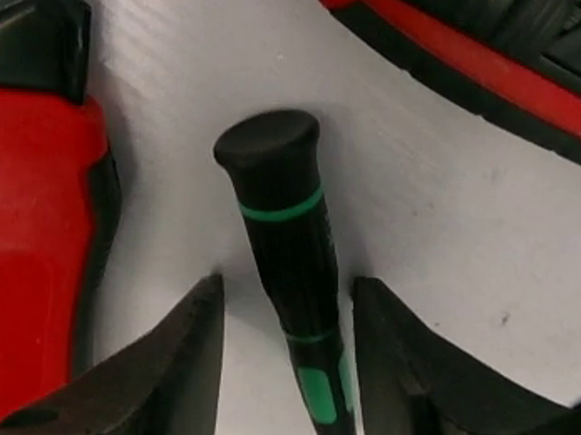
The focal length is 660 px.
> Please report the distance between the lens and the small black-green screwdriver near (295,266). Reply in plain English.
The distance between the lens and the small black-green screwdriver near (295,266) is 5.1 inches.
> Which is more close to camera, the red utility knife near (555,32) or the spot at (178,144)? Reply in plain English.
Between the red utility knife near (555,32) and the spot at (178,144), the one more in the foreground is the red utility knife near (555,32).
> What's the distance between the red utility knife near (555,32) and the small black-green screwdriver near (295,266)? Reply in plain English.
From the red utility knife near (555,32) to the small black-green screwdriver near (295,266) it is 2.5 inches.
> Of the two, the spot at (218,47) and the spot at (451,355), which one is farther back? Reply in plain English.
Between the spot at (451,355) and the spot at (218,47), the one that lies farther from the camera is the spot at (218,47).
